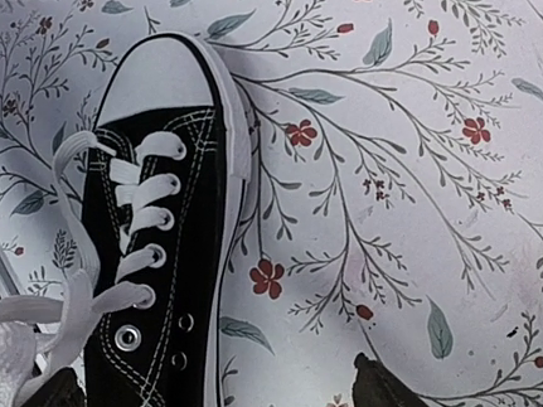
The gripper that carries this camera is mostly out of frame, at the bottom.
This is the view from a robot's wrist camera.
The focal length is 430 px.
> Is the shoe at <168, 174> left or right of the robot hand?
left
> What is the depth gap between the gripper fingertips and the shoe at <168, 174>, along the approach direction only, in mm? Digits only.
100
